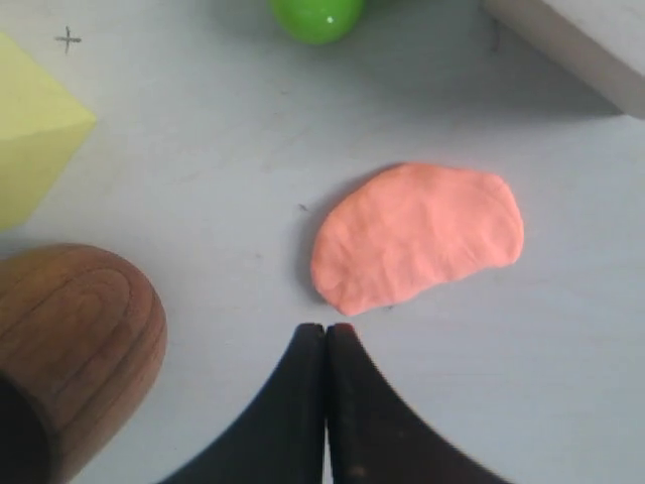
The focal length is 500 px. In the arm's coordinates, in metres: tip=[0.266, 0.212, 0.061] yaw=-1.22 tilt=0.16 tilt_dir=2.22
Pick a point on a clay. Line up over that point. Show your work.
Clay: pixel (424, 226)
Where the gripper would land: (351, 245)
Error right in the picture ~ 0.025 m
Error up in the picture ~ 0.010 m
Picture right, in the arm's axes = (cos(yaw), sin(yaw)) = (cos(-1.22), sin(-1.22)) = (0.344, -0.939)
Picture up, in the arm's axes = (-sin(yaw), cos(yaw)) = (0.939, 0.344)
Move = error right * picture right + error up * picture up = 0.025 * (0.344, -0.939) + 0.010 * (0.939, 0.344) = (0.018, -0.020) m
Target = tip + move = (0.266, 0.212) + (0.018, -0.020) = (0.284, 0.192) m
Length of the move = sqrt(0.018**2 + (-0.020)**2) = 0.027 m
Already lined up (within 0.02 m)? 0.027 >= 0.02, so no
